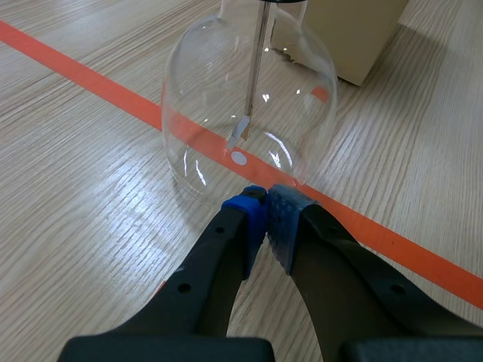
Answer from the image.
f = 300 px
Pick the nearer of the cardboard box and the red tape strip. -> the red tape strip
